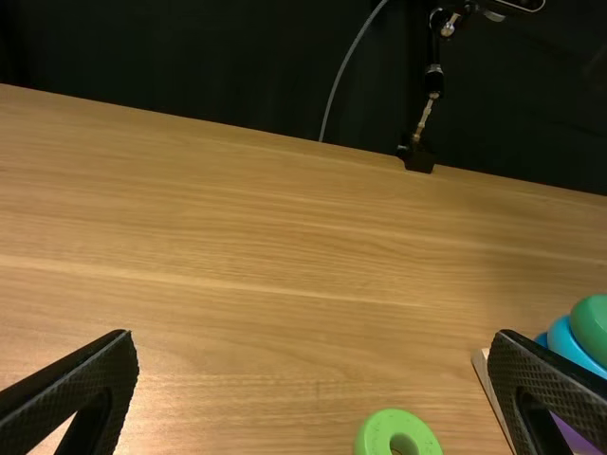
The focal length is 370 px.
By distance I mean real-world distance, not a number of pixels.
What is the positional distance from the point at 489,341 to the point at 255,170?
32.9cm

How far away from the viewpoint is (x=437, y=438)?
23.9cm

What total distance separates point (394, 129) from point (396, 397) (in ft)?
1.776

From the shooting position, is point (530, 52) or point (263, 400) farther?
point (530, 52)

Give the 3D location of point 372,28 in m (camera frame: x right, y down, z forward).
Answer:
(0.107, -0.321, 0.601)

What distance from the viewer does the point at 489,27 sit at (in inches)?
24.41

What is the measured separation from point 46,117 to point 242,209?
11.85 inches

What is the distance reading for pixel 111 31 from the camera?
581 mm

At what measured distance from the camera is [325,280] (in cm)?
34.1

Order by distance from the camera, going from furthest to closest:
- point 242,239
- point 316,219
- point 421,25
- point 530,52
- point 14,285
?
point 530,52 → point 421,25 → point 316,219 → point 242,239 → point 14,285

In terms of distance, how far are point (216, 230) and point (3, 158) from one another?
240 mm

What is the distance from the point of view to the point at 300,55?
0.617 metres

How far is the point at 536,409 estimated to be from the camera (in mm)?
67

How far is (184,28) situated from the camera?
58.5 centimetres

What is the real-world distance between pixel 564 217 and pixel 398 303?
422 mm

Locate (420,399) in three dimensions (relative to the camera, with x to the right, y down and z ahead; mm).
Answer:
(80, 123, 260)

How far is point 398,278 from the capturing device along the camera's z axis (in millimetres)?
367

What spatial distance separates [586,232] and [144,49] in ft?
2.466

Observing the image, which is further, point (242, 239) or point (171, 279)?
point (242, 239)

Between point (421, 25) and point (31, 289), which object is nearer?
point (31, 289)

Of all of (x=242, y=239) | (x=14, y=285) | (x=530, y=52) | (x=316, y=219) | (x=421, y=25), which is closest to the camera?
(x=14, y=285)

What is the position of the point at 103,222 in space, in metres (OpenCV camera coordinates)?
(-0.186, -0.003, 0.338)

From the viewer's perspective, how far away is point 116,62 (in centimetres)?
60.6
